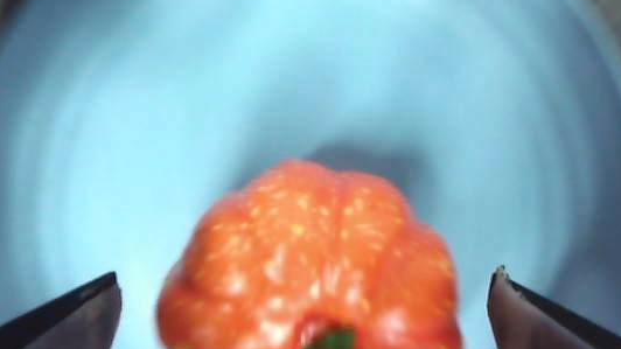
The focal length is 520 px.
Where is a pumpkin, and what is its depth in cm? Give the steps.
Position in the image: (308, 304)
Edges: (158, 325), (455, 296)
Size in the image = sqrt((455 - 158)^2 + (325 - 296)^2) = 298 px
True size: about 7.2 cm
Depth = focal length * true size / size in the image = 520 * 7.2 / 298 = 12.6 cm
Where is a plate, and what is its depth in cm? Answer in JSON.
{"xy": [276, 57], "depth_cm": 17.6}
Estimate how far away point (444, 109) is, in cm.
17.4
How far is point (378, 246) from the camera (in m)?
0.12
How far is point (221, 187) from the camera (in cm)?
17.7
